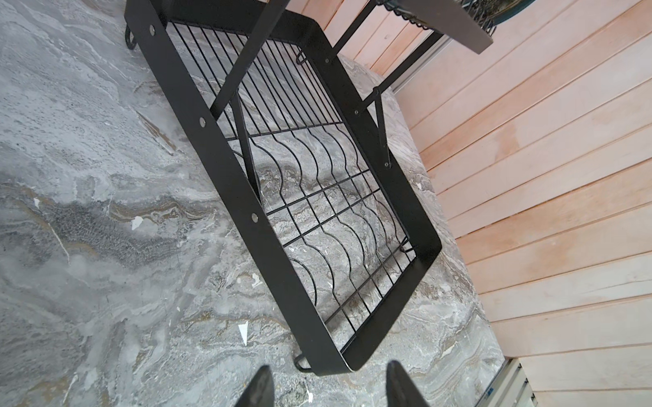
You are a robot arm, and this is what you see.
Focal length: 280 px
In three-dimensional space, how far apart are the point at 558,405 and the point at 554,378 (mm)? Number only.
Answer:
53
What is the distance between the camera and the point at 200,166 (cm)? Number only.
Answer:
30.4
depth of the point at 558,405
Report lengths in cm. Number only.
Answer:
55.5
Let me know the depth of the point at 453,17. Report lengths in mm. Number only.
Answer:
208
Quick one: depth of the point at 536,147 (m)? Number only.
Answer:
0.595
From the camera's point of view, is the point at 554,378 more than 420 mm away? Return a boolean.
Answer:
True
